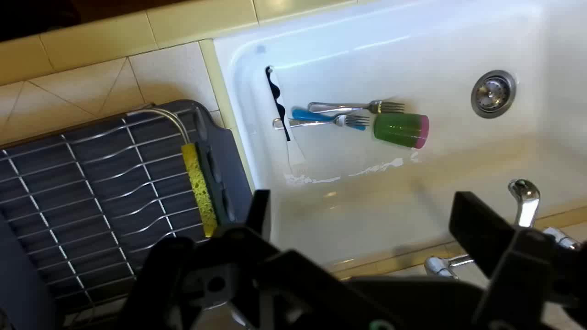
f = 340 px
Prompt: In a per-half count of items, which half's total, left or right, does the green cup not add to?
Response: left

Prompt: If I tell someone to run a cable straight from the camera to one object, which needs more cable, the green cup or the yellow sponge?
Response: the green cup

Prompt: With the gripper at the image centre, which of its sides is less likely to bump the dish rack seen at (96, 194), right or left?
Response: right

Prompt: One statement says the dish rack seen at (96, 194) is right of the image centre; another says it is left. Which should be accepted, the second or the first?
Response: the second

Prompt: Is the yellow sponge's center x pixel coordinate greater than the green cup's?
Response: no

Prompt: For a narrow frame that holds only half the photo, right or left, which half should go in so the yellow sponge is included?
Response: left

